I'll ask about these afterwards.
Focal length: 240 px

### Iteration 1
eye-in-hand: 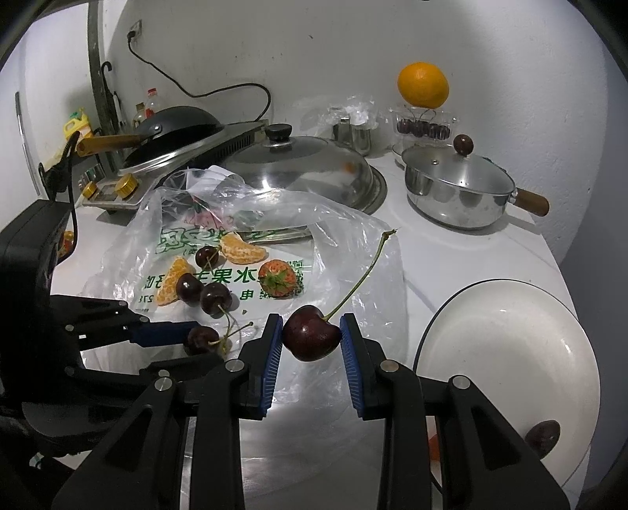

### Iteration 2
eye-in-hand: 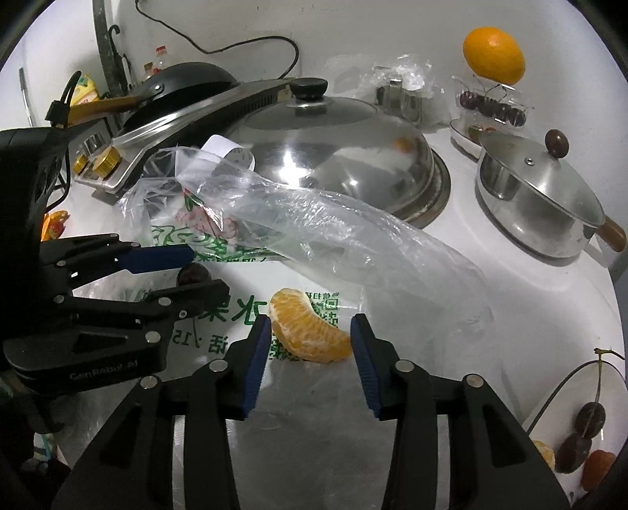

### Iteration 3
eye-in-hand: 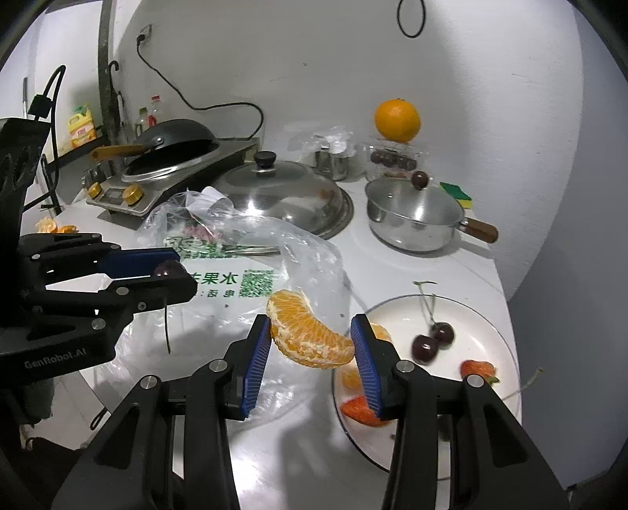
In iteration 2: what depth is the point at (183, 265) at About 16.8 centimetres.
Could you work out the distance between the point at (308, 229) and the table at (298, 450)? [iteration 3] About 30.7 centimetres.
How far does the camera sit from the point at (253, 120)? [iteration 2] About 23.6 centimetres.
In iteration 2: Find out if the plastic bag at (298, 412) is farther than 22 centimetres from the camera No.
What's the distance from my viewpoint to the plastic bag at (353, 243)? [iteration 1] About 18.4 centimetres.
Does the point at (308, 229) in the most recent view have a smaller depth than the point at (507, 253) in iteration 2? No.
